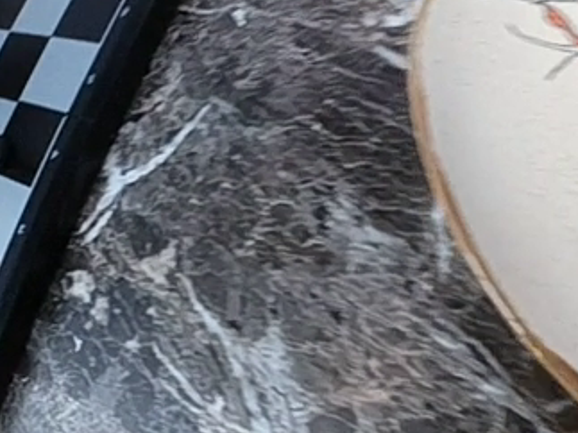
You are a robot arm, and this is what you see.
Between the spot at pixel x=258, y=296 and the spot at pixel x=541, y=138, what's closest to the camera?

The spot at pixel x=541, y=138, by the look of it.

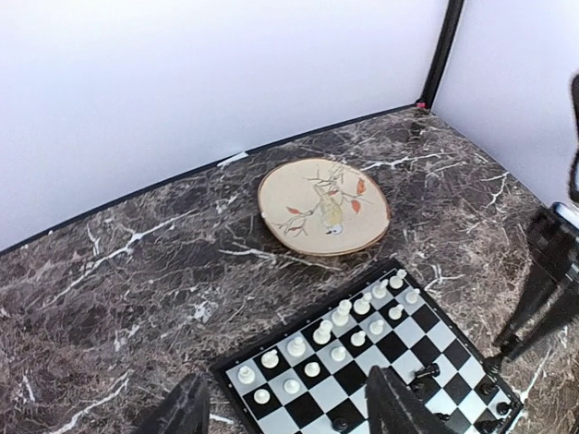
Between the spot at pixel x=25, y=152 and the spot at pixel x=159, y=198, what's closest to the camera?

The spot at pixel x=25, y=152, by the look of it.

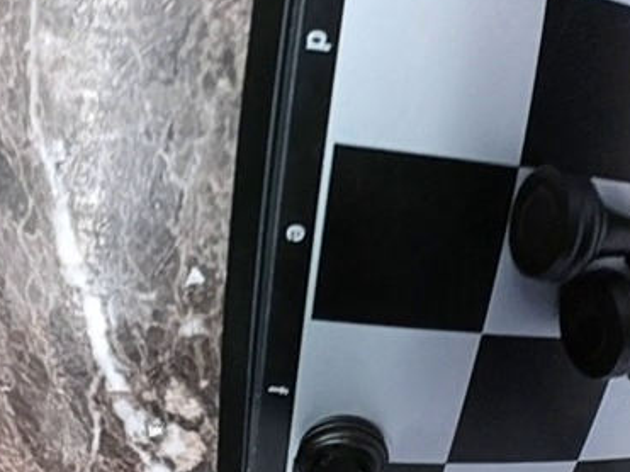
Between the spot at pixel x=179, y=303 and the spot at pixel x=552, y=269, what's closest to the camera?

The spot at pixel x=552, y=269, by the look of it.

